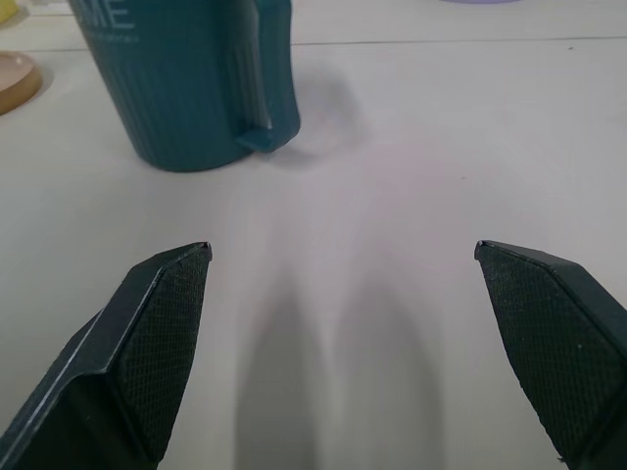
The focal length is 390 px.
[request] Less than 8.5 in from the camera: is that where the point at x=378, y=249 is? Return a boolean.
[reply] true
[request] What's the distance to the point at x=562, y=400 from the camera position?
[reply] ~67 mm
